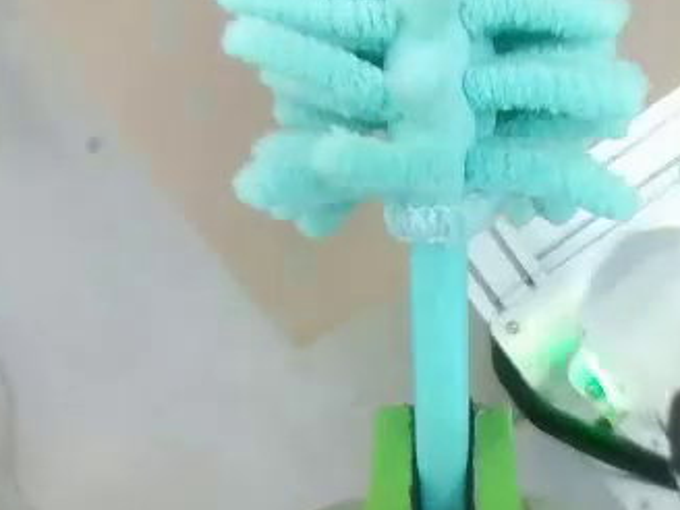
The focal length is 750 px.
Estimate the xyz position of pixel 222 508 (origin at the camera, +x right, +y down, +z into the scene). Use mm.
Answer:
(-237, 483, 1379)

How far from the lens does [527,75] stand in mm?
104

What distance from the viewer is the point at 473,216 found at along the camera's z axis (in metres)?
0.113

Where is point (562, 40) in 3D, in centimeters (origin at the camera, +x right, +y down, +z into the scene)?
(3.3, -3.3, 10.7)

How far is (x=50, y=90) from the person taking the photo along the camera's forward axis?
1196mm

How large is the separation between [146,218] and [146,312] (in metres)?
0.166

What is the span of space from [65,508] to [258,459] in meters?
0.447

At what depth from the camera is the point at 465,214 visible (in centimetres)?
11.2

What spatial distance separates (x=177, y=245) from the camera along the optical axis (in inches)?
49.11

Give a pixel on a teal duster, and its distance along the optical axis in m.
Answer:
(432,5), 0.099 m

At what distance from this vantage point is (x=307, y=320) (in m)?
0.433

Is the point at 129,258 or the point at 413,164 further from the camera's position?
the point at 129,258

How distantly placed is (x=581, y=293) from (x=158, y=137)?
26.6cm

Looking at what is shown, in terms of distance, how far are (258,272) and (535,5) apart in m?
0.337

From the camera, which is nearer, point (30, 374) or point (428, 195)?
point (428, 195)

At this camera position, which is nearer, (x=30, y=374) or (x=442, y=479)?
(x=442, y=479)

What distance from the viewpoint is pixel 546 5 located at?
0.102 m

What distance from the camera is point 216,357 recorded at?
4.253 feet
